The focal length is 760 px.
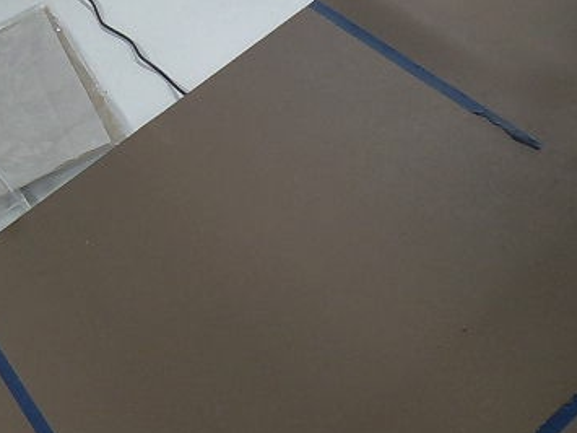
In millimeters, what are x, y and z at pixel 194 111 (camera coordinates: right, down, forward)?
(-81, -90, 655)

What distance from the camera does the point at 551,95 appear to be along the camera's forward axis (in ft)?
1.969

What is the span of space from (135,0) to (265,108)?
0.366 m

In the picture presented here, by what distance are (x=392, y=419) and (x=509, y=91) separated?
11.08 inches

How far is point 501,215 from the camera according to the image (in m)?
0.546

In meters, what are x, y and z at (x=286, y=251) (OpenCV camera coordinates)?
(-0.001, 0.026, 0.559)

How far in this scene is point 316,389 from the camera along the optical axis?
494 mm

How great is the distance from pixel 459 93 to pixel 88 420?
14.85 inches

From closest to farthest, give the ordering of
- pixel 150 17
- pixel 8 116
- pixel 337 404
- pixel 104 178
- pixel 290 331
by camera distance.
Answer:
pixel 337 404
pixel 290 331
pixel 104 178
pixel 8 116
pixel 150 17

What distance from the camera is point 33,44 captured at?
89.0 centimetres

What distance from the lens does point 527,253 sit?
52.6 cm

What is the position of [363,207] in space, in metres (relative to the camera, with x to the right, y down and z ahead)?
(0.055, -0.006, 0.569)

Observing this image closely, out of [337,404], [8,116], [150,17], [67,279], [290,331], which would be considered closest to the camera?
[337,404]

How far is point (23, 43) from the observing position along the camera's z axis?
893 mm

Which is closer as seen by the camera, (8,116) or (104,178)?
(104,178)

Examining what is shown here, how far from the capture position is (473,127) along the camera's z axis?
0.594m

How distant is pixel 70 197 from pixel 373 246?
0.842ft

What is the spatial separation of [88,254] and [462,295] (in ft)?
0.933

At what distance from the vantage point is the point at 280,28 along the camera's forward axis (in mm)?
694

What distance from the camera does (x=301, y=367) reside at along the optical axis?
505 mm

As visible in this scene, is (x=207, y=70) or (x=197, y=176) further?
(x=207, y=70)

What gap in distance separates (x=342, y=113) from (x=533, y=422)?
286 mm

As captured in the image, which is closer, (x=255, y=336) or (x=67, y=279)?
(x=255, y=336)
